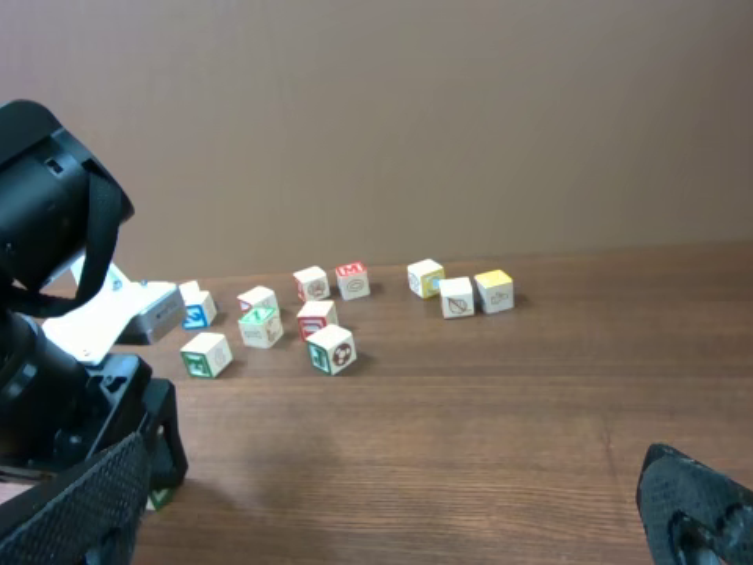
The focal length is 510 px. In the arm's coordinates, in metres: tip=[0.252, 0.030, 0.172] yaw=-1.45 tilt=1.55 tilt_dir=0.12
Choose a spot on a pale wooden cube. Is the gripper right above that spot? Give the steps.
Pale wooden cube: pixel (330, 342)
Going straight down, the gripper lands: below the picture
Gap right in the picture ≈ -0.078 m
Gap up in the picture ≈ 0.306 m
Picture right, in the arm's axes = (cos(yaw), sin(yaw)) = (cos(-1.45), sin(-1.45)) = (0.121, -0.993)
Picture up, in the arm's axes = (-sin(yaw), cos(yaw)) = (0.993, 0.121)
Move = gap right * picture right + gap up * picture up = -0.078 * (0.121, -0.993) + 0.306 * (0.993, 0.121) = (0.294, 0.114) m
Target = tip + move = (0.252, 0.030) + (0.294, 0.114) = (0.546, 0.144) m
Length of the move = sqrt(0.294^2 + 0.114^2) = 0.315 m
Lined up (within 0.02 m)? 0.315 >= 0.02, so no
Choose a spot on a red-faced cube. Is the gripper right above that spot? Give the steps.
Red-faced cube: pixel (316, 314)
Going straight down, the gripper lands: below the picture
Gap right in the picture ≈ -0.097 m
Gap up in the picture ≈ 0.357 m
Picture right, in the arm's axes = (cos(yaw), sin(yaw)) = (cos(-1.45), sin(-1.45)) = (0.121, -0.993)
Picture up, in the arm's axes = (-sin(yaw), cos(yaw)) = (0.993, 0.121)
Move = gap right * picture right + gap up * picture up = -0.097 * (0.121, -0.993) + 0.357 * (0.993, 0.121) = (0.343, 0.140) m
Target = tip + move = (0.252, 0.030) + (0.343, 0.140) = (0.595, 0.170) m
Length of the move = sqrt(0.343^2 + 0.140^2) = 0.370 m
Lined up (within 0.02 m)? 0.370 >= 0.02, so no
